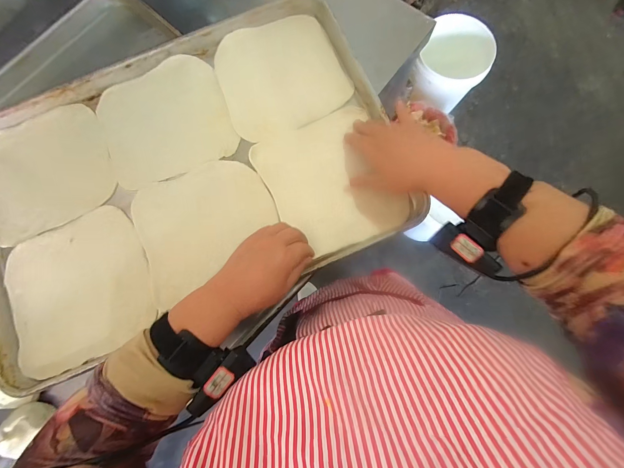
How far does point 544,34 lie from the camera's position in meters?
1.42

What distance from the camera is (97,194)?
0.40m

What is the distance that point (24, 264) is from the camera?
39.3cm

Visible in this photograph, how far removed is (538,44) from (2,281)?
216.4cm

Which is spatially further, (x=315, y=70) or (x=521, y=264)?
(x=315, y=70)

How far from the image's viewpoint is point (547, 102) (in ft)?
4.56

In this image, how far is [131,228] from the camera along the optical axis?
0.40 m

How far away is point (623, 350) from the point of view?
0.20 meters

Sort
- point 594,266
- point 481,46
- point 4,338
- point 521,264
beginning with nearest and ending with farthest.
point 594,266
point 521,264
point 4,338
point 481,46

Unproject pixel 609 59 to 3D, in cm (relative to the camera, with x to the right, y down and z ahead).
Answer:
(149.4, -87.6, 137.2)

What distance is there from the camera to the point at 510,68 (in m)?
1.40

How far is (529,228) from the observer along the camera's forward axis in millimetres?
248

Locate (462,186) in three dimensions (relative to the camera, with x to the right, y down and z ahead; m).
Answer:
(0.154, -0.049, 0.280)

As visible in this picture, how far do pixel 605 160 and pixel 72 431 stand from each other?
2073mm

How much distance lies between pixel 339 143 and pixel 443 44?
3.495ft

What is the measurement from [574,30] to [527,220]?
6.725 ft

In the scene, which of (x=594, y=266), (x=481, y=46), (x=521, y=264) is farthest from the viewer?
(x=481, y=46)

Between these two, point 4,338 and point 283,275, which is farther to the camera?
point 4,338

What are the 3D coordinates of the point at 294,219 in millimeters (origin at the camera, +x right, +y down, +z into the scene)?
(-25, -21, 388)

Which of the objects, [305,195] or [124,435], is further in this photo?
[305,195]

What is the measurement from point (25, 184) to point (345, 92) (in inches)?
19.39

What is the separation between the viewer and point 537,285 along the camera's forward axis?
0.846 feet

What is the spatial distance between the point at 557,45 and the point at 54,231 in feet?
7.05
